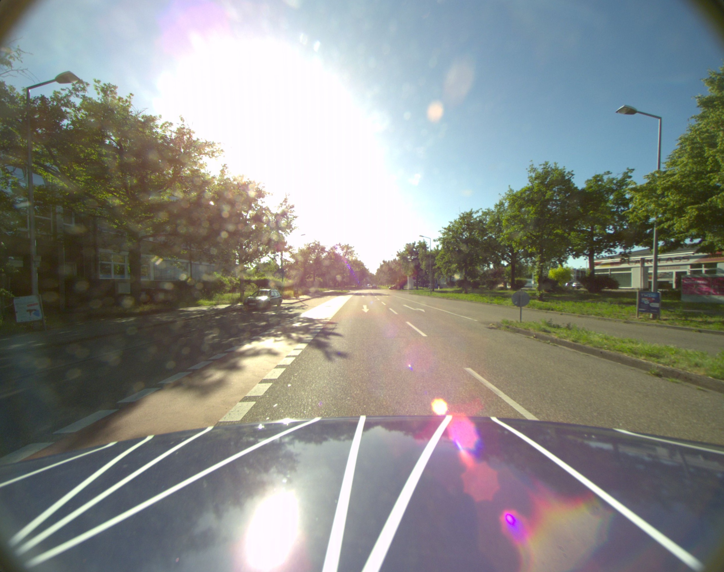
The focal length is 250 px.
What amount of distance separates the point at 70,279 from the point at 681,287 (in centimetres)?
3710

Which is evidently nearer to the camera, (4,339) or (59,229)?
(4,339)

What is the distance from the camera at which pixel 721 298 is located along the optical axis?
13851mm

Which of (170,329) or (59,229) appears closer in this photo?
(170,329)

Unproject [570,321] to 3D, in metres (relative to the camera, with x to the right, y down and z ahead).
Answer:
(9.58, 1.52, 11.75)

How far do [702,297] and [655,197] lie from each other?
10.1 meters

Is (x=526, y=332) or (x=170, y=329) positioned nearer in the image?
(x=526, y=332)

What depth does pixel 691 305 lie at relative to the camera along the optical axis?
14891 mm

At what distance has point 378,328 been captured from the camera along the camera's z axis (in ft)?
32.3

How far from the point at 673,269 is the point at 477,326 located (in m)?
31.7

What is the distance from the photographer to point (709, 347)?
6969 millimetres

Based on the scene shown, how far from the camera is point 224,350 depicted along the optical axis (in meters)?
7.01

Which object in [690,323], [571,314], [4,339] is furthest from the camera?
[571,314]

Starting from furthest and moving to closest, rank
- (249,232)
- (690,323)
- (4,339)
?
(249,232), (690,323), (4,339)

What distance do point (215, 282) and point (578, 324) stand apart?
27527 millimetres

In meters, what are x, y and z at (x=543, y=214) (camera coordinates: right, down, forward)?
(11.50, -4.77, 16.27)

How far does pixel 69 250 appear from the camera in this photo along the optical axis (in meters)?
15.1

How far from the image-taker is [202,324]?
1195cm

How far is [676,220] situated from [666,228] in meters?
1.47

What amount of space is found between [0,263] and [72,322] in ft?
11.4

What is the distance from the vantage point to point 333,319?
1274 centimetres

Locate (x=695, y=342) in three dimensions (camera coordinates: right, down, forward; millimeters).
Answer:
(9872, 1604, 7561)

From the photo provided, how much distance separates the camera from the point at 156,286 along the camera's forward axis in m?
24.7
